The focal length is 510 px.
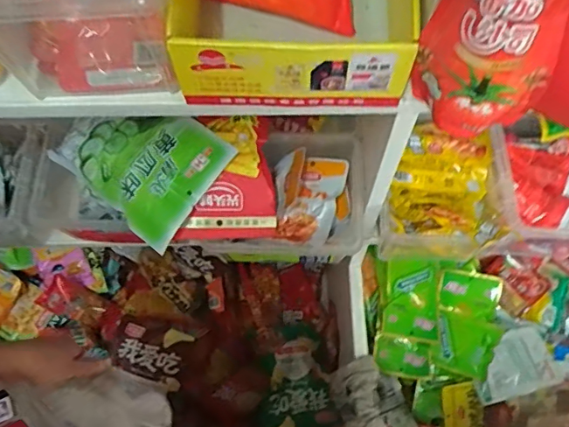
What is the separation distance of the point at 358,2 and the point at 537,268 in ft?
3.37

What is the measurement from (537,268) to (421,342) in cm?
36.4

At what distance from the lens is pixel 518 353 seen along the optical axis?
1.16 meters

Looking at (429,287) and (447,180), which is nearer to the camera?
(447,180)

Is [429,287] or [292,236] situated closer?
[292,236]

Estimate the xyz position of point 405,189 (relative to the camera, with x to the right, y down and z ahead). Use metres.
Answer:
(0.164, -0.032, 0.693)

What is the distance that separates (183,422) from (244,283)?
0.33m

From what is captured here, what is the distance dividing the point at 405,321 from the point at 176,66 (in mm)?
936

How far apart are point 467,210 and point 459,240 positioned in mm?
86

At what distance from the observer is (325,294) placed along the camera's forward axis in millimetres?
1289

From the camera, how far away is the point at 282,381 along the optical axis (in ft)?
3.42

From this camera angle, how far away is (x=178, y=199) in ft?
1.97

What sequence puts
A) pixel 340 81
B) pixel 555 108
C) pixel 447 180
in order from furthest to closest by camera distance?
pixel 447 180 → pixel 340 81 → pixel 555 108

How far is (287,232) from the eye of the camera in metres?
0.66

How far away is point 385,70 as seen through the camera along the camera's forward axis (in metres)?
0.39

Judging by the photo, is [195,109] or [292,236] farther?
[292,236]

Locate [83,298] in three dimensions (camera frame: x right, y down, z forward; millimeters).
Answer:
(-467, 198, 1194)

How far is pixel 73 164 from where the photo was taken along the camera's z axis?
640 millimetres

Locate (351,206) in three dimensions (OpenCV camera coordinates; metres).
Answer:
(0.087, -0.010, 0.663)

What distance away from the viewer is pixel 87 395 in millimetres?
596

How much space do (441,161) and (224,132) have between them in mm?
290

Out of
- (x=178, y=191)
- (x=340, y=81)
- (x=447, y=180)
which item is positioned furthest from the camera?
(x=447, y=180)

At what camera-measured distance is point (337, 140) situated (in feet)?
2.21
